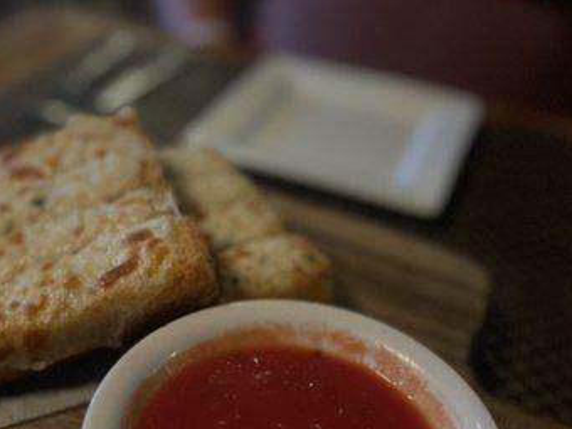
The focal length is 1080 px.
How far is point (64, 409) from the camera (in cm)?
34.4
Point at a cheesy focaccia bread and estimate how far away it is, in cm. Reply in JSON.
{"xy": [52, 253], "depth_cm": 35.5}
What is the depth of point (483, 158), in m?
0.522
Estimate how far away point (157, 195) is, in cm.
36.6
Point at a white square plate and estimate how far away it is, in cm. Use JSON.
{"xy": [345, 130], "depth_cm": 53.8}
